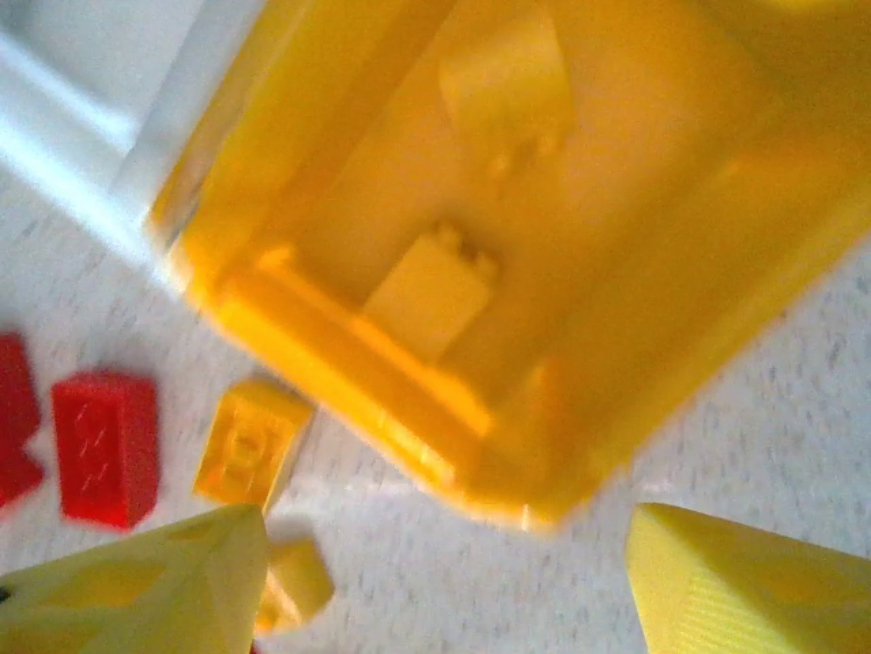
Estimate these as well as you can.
Q: which side of the image does the yellow lego at column 259, row 423 need to move toward to line up with the gripper?
A: Right.
Q: In this view, is the yellow bin at column 497, row 225 located to the left of the fingertips? Write 1 for yes and 0 for no.
A: 0
Q: Considering only the vertical axis of the image, is the yellow bin at column 497, row 225 down or up from the yellow lego at column 259, row 423?
A: Up.
